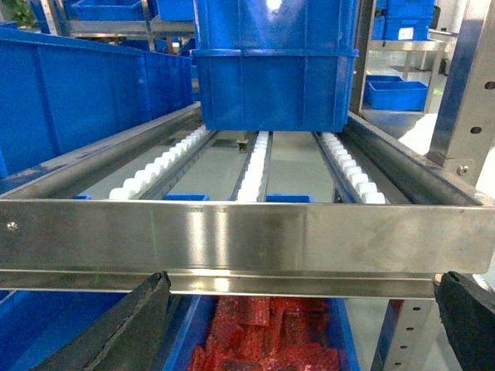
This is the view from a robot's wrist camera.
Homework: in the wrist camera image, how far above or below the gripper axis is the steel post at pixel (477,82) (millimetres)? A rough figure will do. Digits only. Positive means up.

+10

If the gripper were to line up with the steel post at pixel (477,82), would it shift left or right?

right

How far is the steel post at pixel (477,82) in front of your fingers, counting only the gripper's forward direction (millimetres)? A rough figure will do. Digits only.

287

